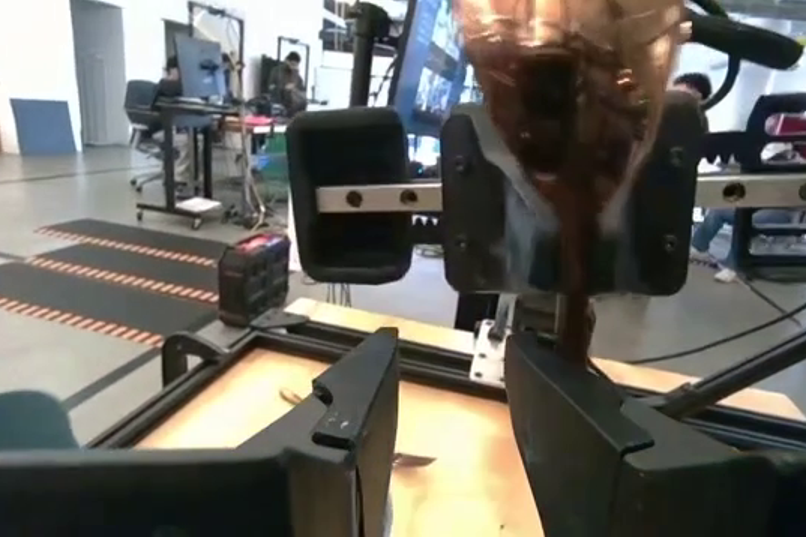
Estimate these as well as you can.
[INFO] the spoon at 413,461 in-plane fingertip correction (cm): left 1.7, down 27.3
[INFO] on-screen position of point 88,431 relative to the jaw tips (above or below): below
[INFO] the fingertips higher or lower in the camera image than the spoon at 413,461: higher
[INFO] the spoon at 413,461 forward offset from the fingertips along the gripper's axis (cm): 27.7
